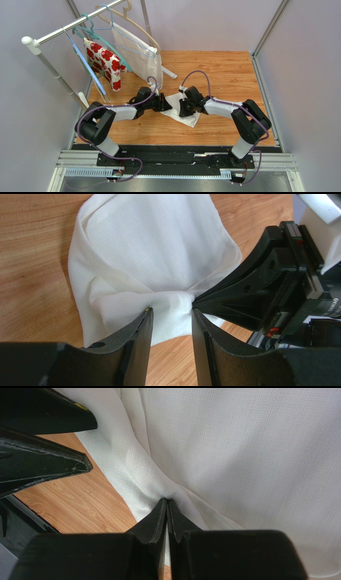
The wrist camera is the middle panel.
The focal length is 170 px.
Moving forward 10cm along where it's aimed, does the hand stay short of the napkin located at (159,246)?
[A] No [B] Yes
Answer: A
